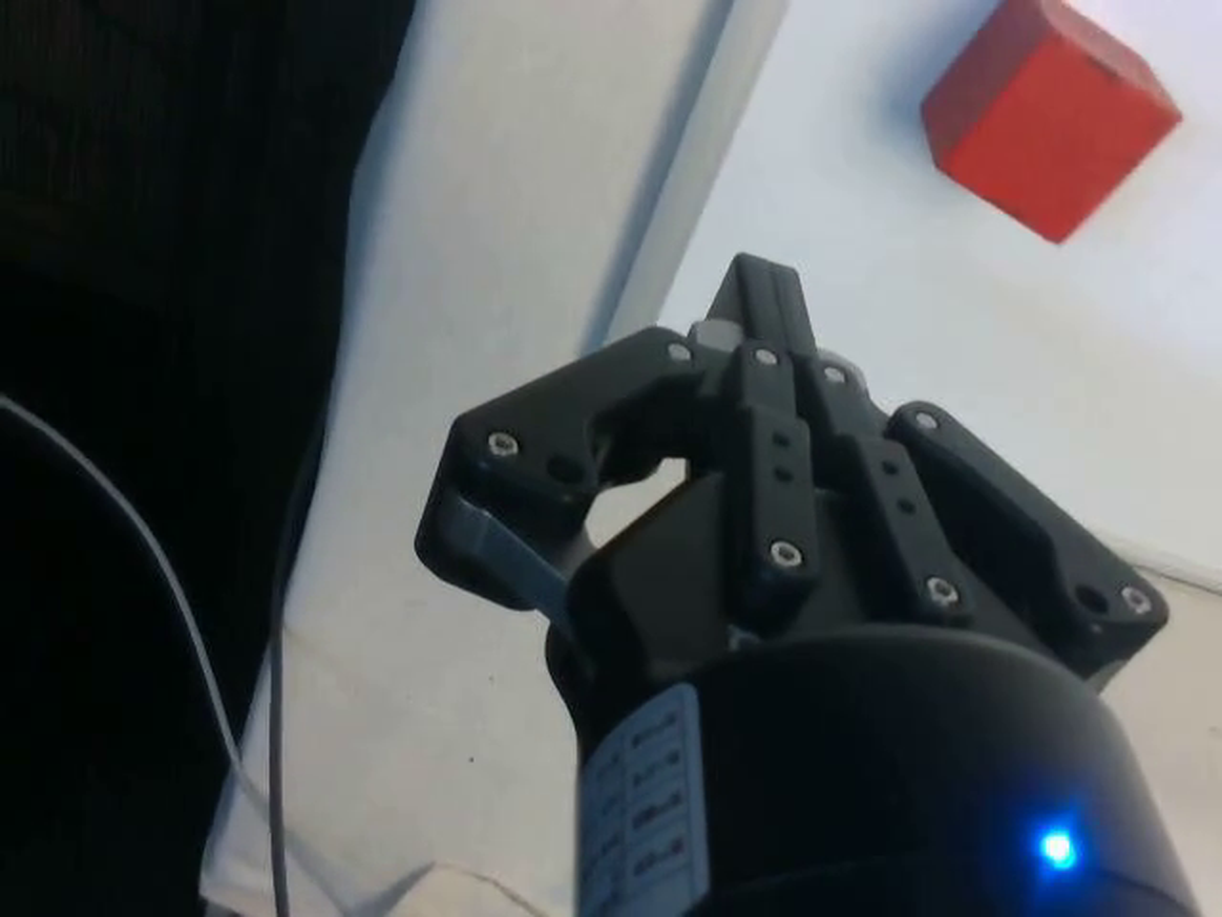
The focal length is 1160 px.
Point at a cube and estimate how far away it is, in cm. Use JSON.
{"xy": [1049, 113], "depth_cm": 33.4}
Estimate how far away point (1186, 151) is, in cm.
39.1
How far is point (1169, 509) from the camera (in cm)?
48.6
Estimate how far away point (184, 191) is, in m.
1.272
